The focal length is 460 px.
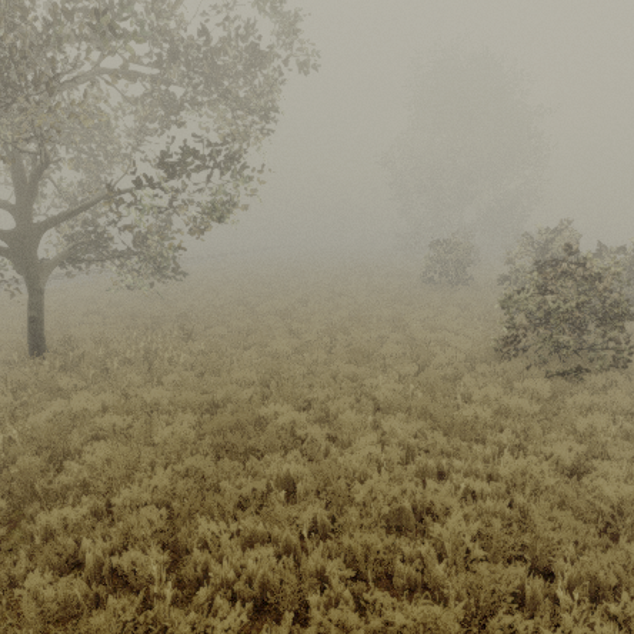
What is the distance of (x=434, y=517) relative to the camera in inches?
229

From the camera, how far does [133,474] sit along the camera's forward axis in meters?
6.77

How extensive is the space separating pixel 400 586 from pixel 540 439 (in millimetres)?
3803

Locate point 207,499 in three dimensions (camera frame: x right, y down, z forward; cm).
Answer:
(-139, 231, 565)

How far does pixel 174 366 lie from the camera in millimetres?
11717

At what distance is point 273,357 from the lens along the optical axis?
13.0 meters

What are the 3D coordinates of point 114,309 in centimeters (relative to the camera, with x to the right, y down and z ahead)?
(-848, -29, 1889)

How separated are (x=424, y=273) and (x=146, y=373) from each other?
17854 mm

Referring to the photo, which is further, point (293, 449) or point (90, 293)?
point (90, 293)

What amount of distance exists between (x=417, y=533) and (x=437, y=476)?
1473 millimetres

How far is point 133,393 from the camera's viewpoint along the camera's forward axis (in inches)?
375

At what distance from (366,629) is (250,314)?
48.2 ft

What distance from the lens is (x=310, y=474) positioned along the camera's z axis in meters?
6.21

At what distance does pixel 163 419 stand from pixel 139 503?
280 centimetres

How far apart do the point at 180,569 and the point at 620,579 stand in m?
4.66

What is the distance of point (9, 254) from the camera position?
463 inches

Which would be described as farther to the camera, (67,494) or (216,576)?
(67,494)

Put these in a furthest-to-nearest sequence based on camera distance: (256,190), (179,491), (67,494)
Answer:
(256,190)
(67,494)
(179,491)

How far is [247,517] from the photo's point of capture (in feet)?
19.0

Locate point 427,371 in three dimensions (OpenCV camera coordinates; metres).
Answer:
(2.56, 1.30, 10.70)

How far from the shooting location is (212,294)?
72.6ft

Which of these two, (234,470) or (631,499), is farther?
(234,470)

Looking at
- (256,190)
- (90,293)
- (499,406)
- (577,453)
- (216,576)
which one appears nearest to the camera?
(216,576)
